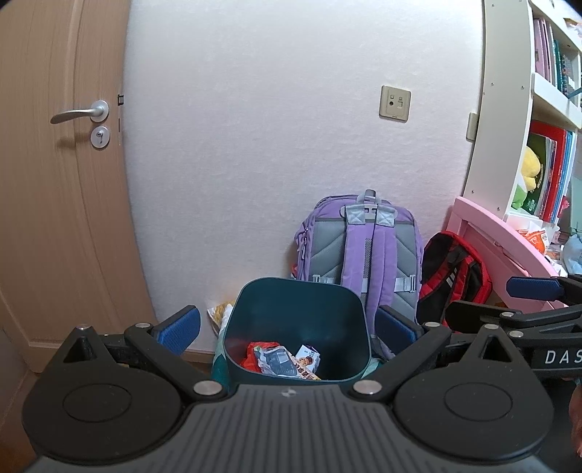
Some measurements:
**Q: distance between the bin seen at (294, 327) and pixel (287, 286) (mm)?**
approx 109 mm

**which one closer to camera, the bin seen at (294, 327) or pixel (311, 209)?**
The nearer one is the bin seen at (294, 327).

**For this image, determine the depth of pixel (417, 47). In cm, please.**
Its depth is about 52.2 cm.

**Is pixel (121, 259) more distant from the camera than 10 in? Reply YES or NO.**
YES.

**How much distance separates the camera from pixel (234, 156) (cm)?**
I'd say 66.5 cm.

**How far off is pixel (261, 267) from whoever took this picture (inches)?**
Approximately 32.6 in.

